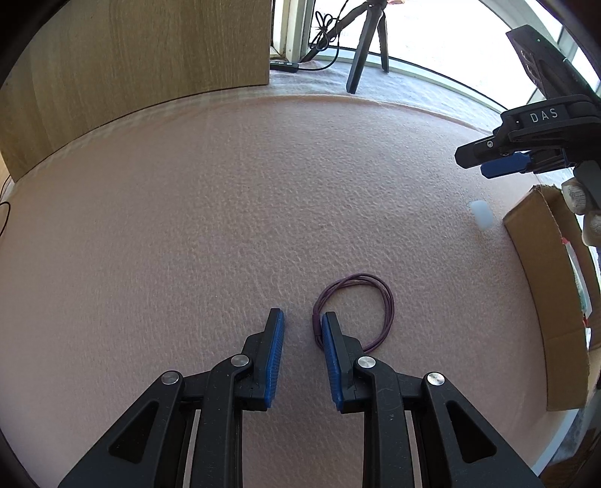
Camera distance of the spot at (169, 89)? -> That's 0.208 meters.
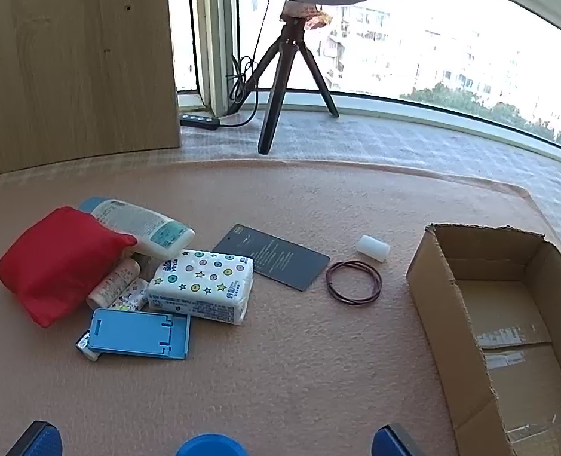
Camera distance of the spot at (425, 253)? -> That's 0.290 meters.
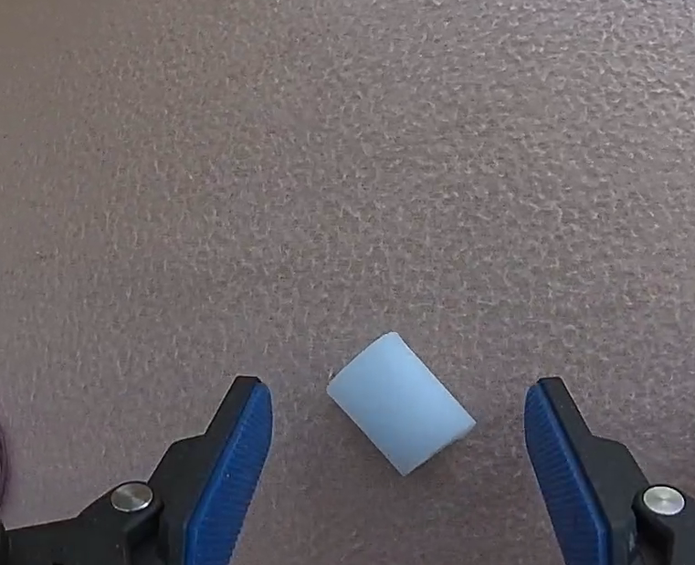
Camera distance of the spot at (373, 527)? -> That's 0.132 meters.
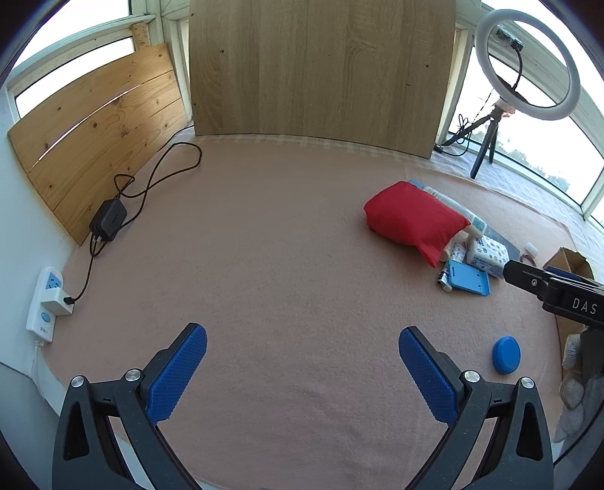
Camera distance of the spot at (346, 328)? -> That's 0.225 meters.
